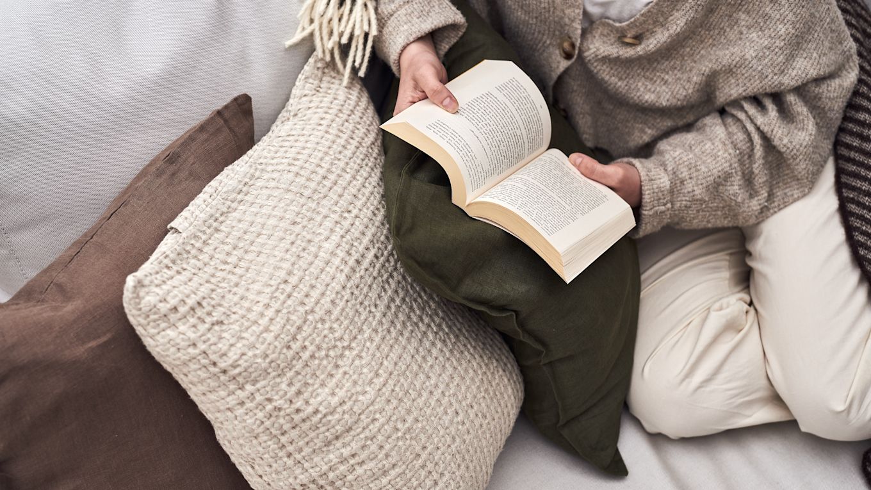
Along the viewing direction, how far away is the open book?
~82.0 cm

